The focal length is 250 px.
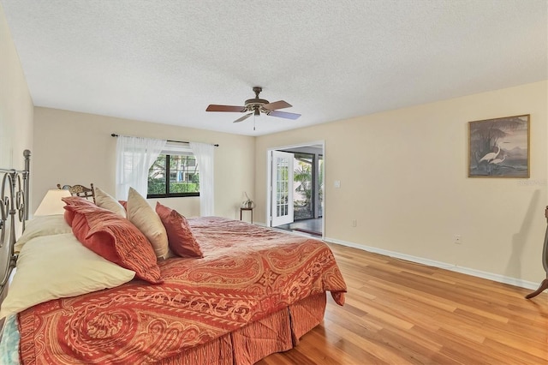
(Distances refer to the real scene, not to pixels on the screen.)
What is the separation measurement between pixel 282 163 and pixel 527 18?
5.18 m

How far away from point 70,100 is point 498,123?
5855mm

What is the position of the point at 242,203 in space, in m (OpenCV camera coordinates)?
(-0.80, 0.54, 6.53)

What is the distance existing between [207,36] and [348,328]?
2.70 meters

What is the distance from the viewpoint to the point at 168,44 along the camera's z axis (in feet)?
7.16

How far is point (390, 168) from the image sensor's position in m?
4.26

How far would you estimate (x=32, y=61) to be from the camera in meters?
2.48

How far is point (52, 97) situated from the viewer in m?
3.55

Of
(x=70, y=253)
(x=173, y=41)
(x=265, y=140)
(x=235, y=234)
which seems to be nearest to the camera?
(x=70, y=253)

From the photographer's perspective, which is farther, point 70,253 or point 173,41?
point 173,41

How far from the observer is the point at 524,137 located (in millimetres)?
3068

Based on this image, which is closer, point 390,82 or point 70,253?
point 70,253

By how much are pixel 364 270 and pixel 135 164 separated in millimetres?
4379

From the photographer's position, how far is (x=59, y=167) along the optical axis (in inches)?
165

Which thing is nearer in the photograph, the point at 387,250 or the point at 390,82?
the point at 390,82

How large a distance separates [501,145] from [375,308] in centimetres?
264

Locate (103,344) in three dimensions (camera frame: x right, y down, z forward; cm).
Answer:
(-78, 74, 117)

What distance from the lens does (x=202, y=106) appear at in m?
3.97

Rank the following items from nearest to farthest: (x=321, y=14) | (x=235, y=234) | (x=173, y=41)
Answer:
(x=321, y=14) < (x=173, y=41) < (x=235, y=234)

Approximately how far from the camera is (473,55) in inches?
93.4

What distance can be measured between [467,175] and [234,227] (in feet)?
10.6

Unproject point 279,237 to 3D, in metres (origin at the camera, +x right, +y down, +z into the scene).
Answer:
(0.05, 0.54, 2.47)

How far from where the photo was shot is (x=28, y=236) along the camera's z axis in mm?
1694
